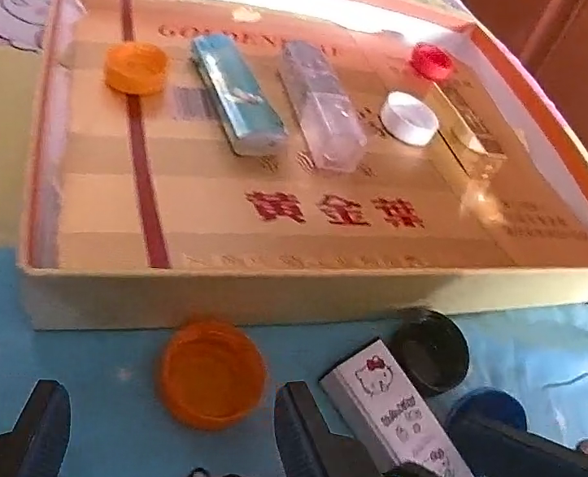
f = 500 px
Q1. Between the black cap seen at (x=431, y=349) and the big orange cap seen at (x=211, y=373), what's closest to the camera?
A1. the big orange cap

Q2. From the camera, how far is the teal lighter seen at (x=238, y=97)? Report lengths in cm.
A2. 21.1 cm

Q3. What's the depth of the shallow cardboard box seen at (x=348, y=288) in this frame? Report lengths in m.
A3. 0.153 m

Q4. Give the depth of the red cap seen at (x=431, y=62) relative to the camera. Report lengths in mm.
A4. 313 mm

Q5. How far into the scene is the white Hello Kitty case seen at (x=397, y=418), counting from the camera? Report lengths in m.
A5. 0.149 m

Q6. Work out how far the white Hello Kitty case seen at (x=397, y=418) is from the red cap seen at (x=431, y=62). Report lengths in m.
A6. 0.245 m

